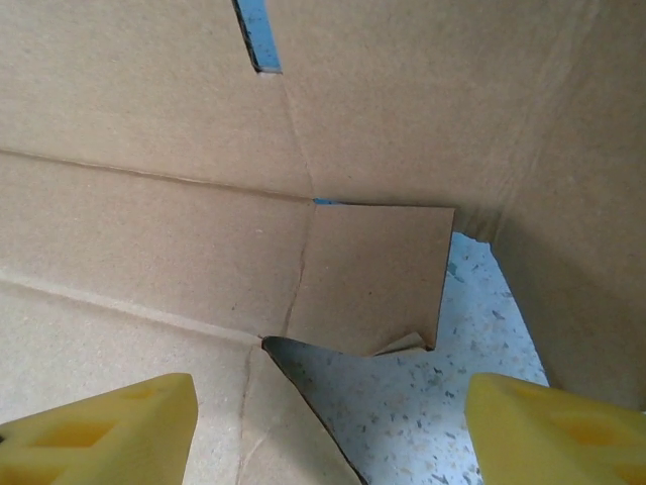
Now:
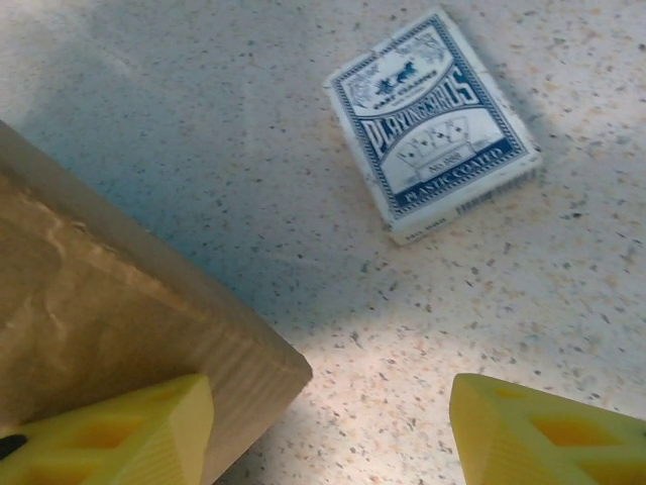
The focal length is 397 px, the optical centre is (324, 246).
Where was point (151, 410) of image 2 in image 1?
on the gripper
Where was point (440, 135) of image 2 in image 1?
out of view
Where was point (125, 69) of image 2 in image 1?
out of view
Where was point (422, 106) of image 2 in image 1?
out of view
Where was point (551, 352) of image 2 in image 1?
out of view
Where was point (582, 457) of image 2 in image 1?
on the gripper
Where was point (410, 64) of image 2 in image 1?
out of view
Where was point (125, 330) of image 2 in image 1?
moved
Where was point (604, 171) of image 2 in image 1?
out of view
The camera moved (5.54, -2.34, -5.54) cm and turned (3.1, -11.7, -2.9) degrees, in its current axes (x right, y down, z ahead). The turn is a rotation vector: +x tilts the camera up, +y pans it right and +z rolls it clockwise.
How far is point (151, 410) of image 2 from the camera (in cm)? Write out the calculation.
In image 1: it moves with the camera, so can't triangulate
Estimated depth ≈ 7.2 cm
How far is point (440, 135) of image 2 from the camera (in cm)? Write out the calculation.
In image 1: out of view, so can't triangulate
Estimated depth ≈ 16.2 cm
